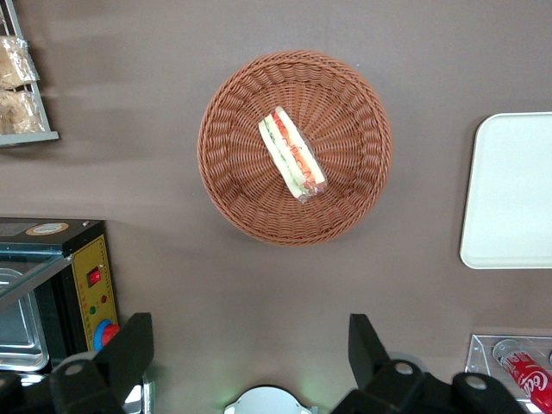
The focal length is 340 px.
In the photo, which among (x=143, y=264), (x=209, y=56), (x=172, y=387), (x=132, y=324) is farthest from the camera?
(x=172, y=387)

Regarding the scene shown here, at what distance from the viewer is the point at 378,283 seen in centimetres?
62.0

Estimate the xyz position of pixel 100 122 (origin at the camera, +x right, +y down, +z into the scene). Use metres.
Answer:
(-0.301, -0.150, 0.562)

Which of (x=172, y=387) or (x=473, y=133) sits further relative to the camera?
(x=172, y=387)

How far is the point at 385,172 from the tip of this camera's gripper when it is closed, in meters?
0.40

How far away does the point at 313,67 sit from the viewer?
1.557ft

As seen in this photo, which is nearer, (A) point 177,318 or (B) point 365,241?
(B) point 365,241

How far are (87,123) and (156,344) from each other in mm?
449

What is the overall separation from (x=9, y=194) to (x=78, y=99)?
230mm

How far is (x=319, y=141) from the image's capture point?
1.736 feet

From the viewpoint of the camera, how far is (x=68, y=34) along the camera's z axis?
0.53 metres

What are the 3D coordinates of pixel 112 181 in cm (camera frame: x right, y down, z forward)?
(-29.4, -5.3, 59.2)

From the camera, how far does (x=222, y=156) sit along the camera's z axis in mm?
544

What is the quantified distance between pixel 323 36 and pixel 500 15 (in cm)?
25.6

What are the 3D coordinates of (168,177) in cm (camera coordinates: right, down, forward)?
(-19.2, -6.0, 58.3)

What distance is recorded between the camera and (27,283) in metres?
0.43

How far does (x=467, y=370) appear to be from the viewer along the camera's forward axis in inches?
26.03

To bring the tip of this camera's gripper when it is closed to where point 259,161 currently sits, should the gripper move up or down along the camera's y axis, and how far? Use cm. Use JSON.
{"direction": "up", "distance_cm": 13.5}

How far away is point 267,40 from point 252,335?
53.5 centimetres

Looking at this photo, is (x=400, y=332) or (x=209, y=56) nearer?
(x=209, y=56)

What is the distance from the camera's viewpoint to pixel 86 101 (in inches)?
21.77

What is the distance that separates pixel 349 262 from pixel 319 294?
0.282 ft

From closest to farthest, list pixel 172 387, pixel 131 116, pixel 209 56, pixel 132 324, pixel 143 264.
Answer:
pixel 132 324 < pixel 209 56 < pixel 131 116 < pixel 143 264 < pixel 172 387

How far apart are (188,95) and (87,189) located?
0.25 m

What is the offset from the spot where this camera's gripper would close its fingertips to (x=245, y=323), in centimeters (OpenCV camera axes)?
(-5.3, 16.9, 49.9)

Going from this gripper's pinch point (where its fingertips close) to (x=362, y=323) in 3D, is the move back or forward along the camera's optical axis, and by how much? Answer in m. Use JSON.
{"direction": "back", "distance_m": 0.030}

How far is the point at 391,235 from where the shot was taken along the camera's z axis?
0.59 metres
